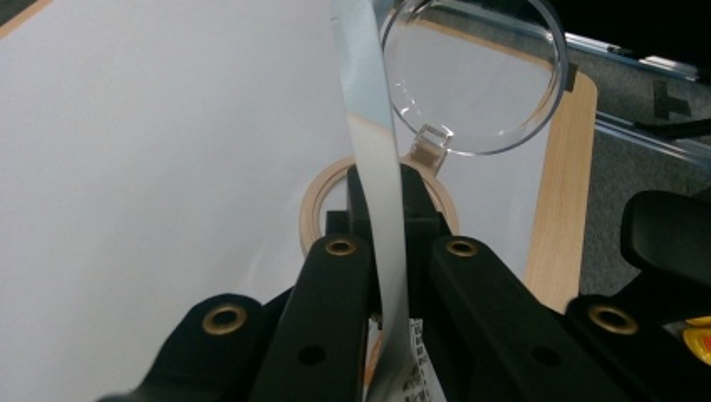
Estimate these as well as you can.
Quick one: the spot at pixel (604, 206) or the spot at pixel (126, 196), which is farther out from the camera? spot at pixel (604, 206)
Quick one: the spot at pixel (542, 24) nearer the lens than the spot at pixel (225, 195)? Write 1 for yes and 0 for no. 1
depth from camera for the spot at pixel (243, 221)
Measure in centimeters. 27.3
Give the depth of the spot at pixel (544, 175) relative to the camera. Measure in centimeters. 33.5
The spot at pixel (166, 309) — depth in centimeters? 24.1
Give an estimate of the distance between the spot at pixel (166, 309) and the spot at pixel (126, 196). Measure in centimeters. 9.5
